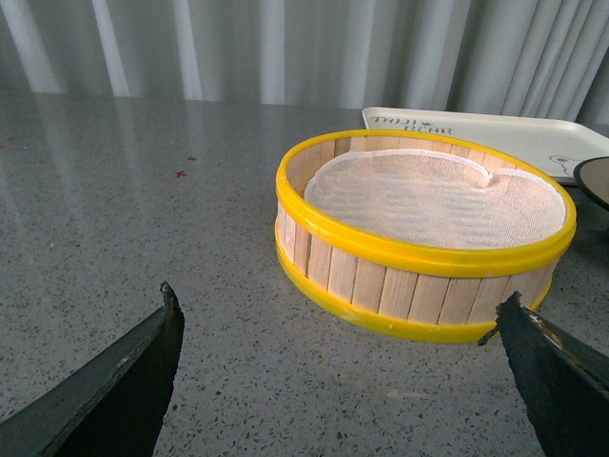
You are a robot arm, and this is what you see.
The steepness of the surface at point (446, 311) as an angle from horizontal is 89 degrees.
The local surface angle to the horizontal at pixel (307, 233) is 87 degrees.
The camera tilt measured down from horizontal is 31 degrees.
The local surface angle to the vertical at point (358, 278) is 1 degree.
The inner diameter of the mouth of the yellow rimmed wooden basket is 209 millimeters.
